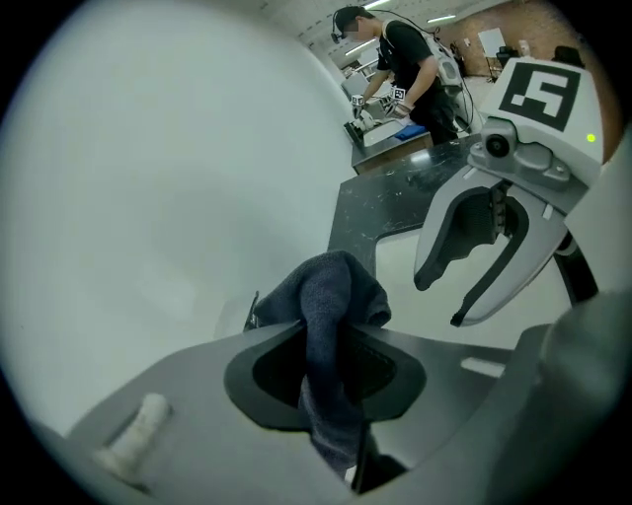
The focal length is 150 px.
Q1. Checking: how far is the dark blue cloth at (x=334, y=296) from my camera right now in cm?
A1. approximately 9.3 cm

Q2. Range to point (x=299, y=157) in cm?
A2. approximately 37.4 cm

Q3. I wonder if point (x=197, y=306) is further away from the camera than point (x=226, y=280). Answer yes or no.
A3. no

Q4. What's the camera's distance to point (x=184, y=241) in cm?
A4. approximately 14.3 cm

